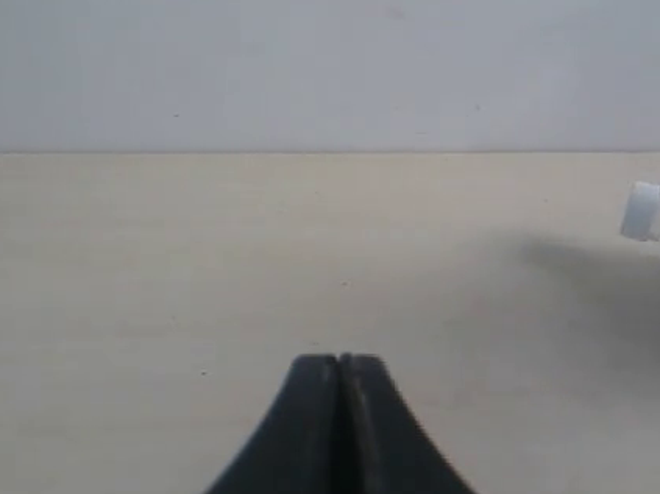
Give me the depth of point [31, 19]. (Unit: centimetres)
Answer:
55.1 centimetres
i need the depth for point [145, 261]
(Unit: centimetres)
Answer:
51.6 centimetres
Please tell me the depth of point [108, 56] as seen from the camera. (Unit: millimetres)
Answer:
577 millimetres
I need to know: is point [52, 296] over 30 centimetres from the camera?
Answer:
yep
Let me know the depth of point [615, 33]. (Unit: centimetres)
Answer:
61.4 centimetres
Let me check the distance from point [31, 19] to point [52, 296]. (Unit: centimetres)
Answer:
21.1 centimetres
